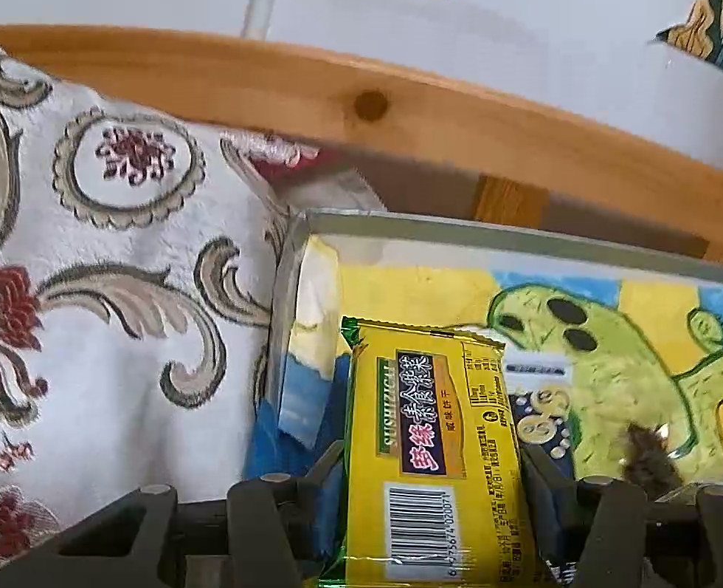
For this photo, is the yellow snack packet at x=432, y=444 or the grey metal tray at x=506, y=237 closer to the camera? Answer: yellow snack packet
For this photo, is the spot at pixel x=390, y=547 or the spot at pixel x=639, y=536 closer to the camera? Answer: spot at pixel x=639, y=536
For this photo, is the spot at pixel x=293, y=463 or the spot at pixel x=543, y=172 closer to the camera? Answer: spot at pixel x=293, y=463
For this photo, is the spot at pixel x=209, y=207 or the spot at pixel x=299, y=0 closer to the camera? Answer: spot at pixel x=209, y=207
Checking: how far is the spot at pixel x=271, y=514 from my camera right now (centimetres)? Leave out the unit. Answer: 8.8
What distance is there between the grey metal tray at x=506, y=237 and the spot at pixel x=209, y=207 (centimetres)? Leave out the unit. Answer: 17.6
